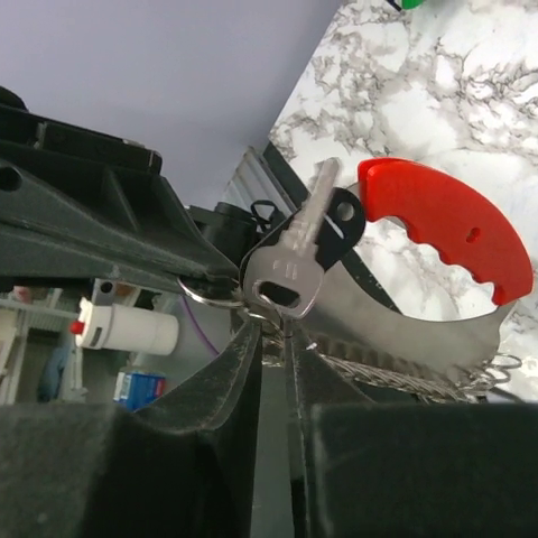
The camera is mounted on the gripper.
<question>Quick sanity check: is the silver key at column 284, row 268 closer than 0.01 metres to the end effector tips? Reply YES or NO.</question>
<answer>NO</answer>
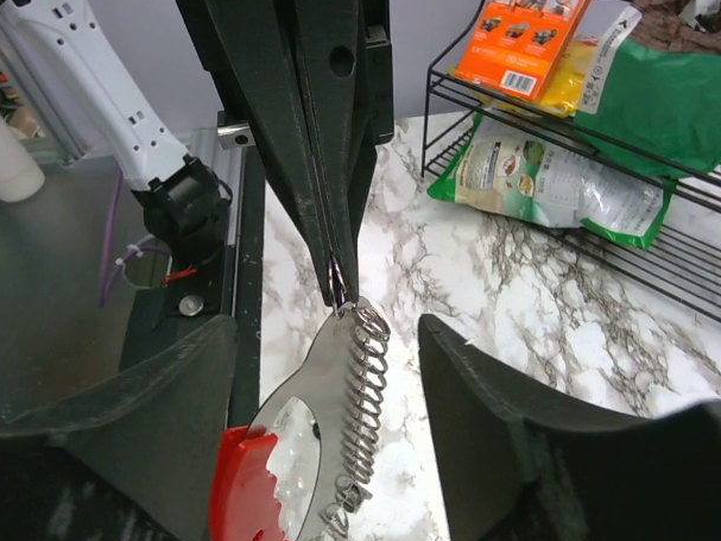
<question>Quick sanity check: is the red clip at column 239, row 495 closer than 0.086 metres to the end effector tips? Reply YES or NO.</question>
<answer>YES</answer>
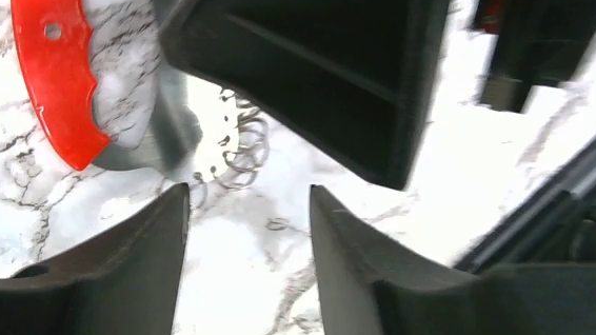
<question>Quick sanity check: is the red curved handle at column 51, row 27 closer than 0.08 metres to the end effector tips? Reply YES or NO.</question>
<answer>NO</answer>
